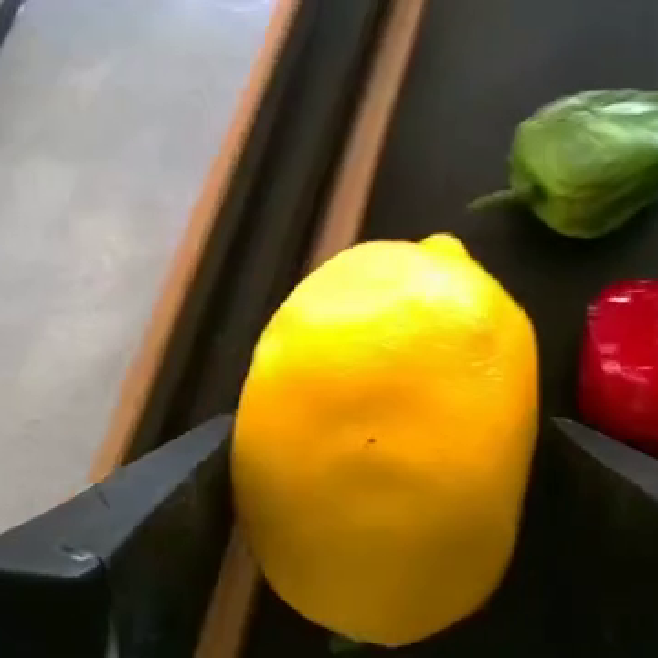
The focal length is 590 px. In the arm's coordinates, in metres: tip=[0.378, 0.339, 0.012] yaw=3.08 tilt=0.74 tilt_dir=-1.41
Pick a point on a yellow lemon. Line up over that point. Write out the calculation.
Yellow lemon: pixel (384, 439)
Spot straight below the gripper: (398, 438)
Offset right in the picture ≈ 0.001 m
Offset up in the picture ≈ -0.004 m
Picture right, in the arm's axes = (cos(yaw), sin(yaw)) = (cos(3.08), sin(3.08)) = (-0.998, 0.062)
Picture up, in the arm's axes = (-sin(yaw), cos(yaw)) = (-0.062, -0.998)
Move = offset right * picture right + offset up * picture up = 0.001 * (-0.998, 0.062) + (-0.004) * (-0.062, -0.998) = (-0.001, 0.004) m
Goal = tip + move = (0.378, 0.339) + (-0.001, 0.004) = (0.377, 0.343) m
Distance to move = sqrt((-0.001)^2 + 0.004^2) = 0.004 m
Already lined up (within 0.02 m)? 0.004 < 0.02, so yes
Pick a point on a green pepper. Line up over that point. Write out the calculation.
Green pepper: pixel (613, 143)
Spot straight below the gripper: (398, 438)
Offset right in the picture ≈ 0.047 m
Offset up in the picture ≈ 0.059 m
Picture right, in the arm's axes = (cos(yaw), sin(yaw)) = (cos(3.08), sin(3.08)) = (-0.998, 0.062)
Picture up, in the arm's axes = (-sin(yaw), cos(yaw)) = (-0.062, -0.998)
Move = offset right * picture right + offset up * picture up = 0.047 * (-0.998, 0.062) + 0.059 * (-0.062, -0.998) = (-0.051, -0.056) m
Goal = tip + move = (0.378, 0.339) + (-0.051, -0.056) = (0.327, 0.283) m
Distance to move = sqrt((-0.051)^2 + (-0.056)^2) = 0.076 m
Already lined up (within 0.02 m)? 0.076 >= 0.02, so no
